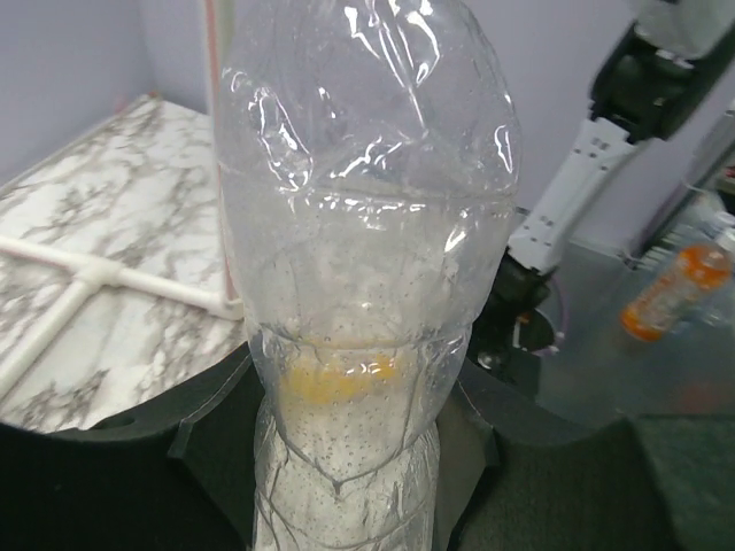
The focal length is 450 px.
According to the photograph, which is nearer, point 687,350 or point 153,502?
point 153,502

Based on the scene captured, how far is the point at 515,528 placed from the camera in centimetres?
6.1

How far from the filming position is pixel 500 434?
0.215 feet

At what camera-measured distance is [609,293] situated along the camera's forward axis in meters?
0.802

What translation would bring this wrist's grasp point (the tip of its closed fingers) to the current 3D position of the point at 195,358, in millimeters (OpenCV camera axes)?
(-215, 79, 417)

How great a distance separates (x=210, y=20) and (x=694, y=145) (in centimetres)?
76.1

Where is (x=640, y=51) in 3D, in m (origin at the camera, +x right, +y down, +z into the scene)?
(0.253, -0.217, 0.419)

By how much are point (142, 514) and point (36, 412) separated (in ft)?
1.818

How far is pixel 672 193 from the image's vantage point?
30.80 inches

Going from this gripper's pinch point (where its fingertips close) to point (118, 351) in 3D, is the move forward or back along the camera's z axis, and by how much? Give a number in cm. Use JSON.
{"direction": "forward", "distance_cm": 40.2}

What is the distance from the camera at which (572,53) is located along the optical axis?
698 millimetres

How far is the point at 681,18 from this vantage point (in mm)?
332

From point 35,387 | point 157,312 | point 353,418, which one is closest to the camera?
point 353,418

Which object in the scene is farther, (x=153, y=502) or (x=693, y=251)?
(x=693, y=251)

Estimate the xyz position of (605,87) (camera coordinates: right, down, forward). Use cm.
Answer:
(23.6, -19.4, 44.8)

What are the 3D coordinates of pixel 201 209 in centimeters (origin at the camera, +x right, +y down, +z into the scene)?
(-28.0, -11.8, 74.1)

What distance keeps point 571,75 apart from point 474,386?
0.778 metres

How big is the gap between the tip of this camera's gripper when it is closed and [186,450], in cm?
8.2

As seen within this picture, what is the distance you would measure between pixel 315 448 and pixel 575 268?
2.739 ft

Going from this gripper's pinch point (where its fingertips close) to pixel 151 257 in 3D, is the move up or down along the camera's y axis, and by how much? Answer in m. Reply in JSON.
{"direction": "up", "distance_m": 0.053}

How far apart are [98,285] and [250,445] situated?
0.581m

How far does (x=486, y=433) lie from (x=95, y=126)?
978 millimetres

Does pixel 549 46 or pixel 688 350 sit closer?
pixel 549 46

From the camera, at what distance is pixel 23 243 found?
59.5 cm

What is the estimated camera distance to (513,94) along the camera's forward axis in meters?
0.767

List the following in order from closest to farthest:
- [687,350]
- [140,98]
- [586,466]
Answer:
1. [586,466]
2. [687,350]
3. [140,98]

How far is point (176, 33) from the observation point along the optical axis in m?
0.868
